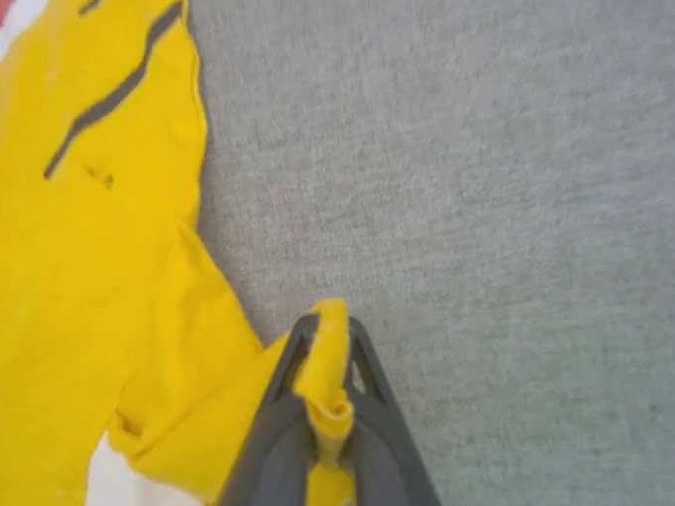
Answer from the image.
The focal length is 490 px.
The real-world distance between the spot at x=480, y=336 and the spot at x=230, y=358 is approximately 2.4 inches.
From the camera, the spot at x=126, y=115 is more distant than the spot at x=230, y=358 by 0.8 inches.
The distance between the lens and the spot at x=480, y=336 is 4.5 inches.
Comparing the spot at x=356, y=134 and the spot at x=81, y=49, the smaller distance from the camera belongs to the spot at x=356, y=134.
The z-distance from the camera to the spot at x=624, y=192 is 4.3 inches.
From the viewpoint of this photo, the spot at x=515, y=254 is 4.5 inches away.
